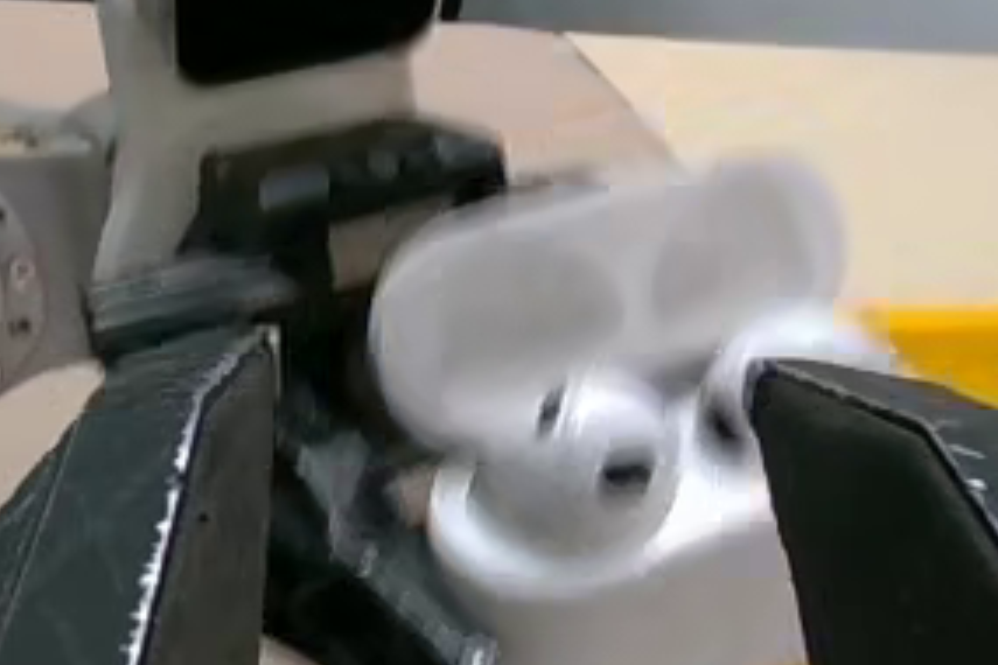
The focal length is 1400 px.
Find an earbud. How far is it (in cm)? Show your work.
Location: (576, 481)
Endpoints: (511, 531), (664, 409)
Apparent size = √((664 - 511)² + (531 - 409)²) = 196 px
Actual size ≈ 1.8 cm
Distance = focal length × actual size / apparent size = 1400 × 1.8 / 196 = 12.9 cm
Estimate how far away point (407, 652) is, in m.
0.130
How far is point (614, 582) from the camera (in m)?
0.122
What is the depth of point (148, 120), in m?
0.201
